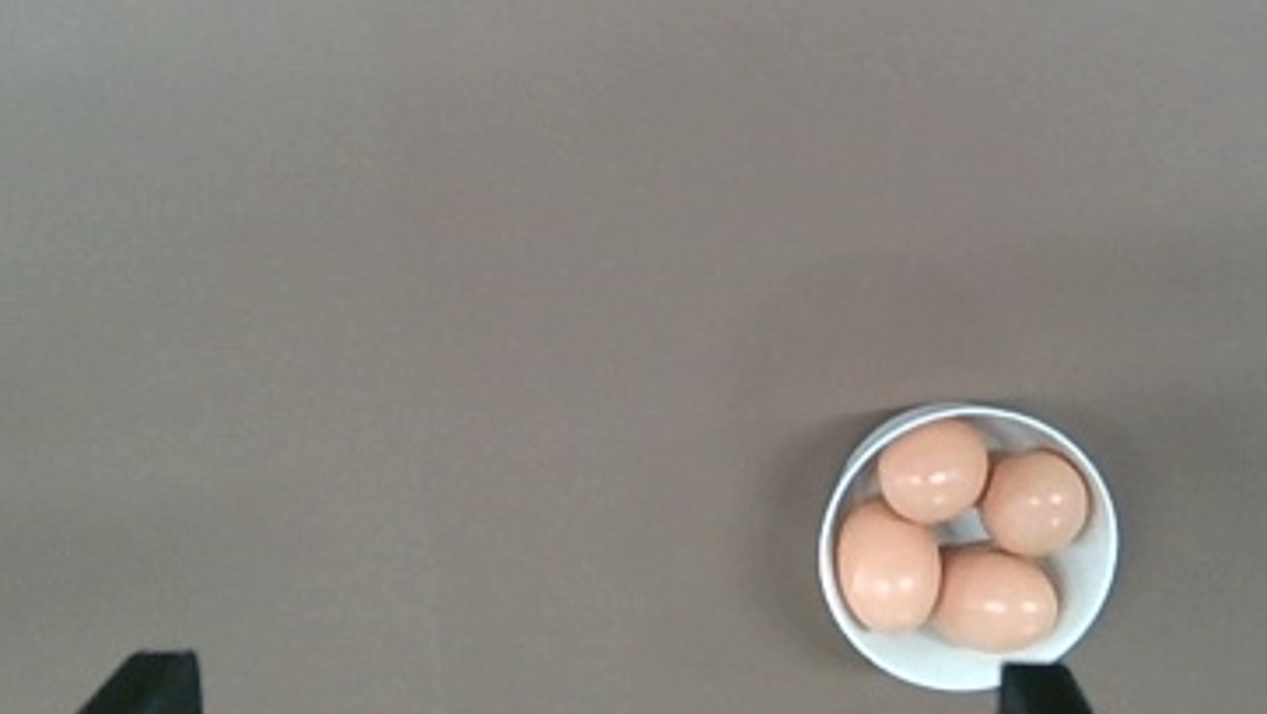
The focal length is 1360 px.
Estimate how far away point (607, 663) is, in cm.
58.7
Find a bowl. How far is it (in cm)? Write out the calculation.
Location: (915, 656)
Opposite edges: (820, 547), (1114, 547)
Size in pixels = 1114 - 820 = 294 px
Physical size: about 11.8 cm
Depth = focal length * physical size / size in pixels = 1360 * 11.8 / 294 = 54.6 cm
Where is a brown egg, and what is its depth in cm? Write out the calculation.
Location: (1037, 498)
Opposite edges: (981, 504), (1090, 504)
Size in pixels = 1090 - 981 = 109 px
Physical size: about 4.2 cm
Depth = focal length * physical size / size in pixels = 1360 * 4.2 / 109 = 52.4 cm
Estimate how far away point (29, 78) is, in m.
0.544
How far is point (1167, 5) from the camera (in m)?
0.552
